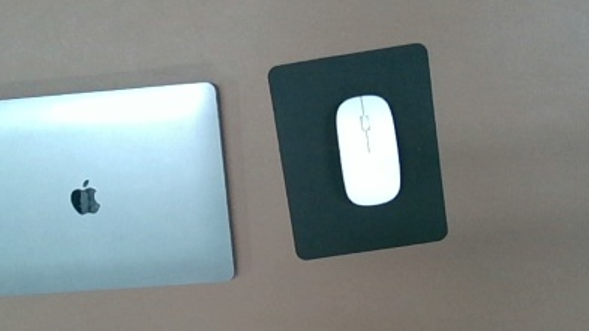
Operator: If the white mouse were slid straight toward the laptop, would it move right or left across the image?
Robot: left
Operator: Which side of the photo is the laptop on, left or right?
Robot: left
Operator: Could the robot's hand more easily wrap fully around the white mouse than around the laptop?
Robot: yes
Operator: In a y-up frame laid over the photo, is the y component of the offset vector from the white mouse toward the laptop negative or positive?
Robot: negative
